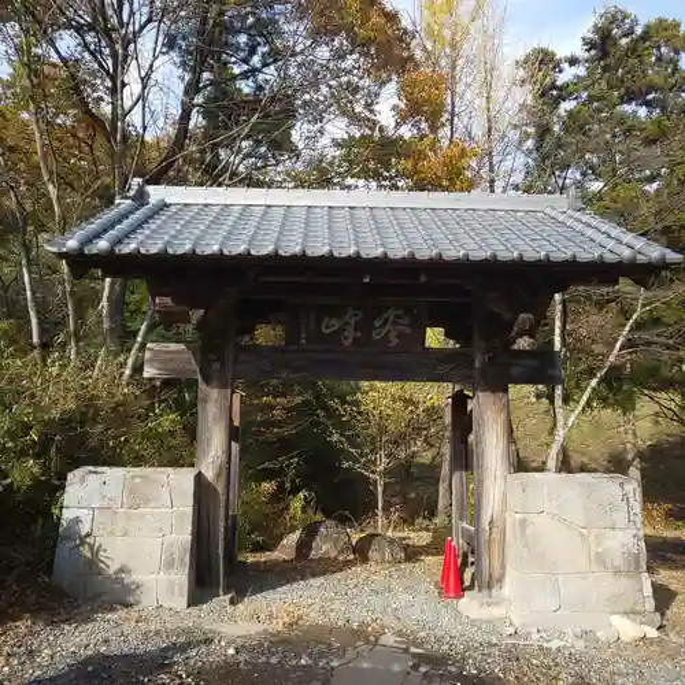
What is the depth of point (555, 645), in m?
5.047
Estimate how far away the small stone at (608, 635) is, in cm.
520.7
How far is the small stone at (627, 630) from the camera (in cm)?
521.9
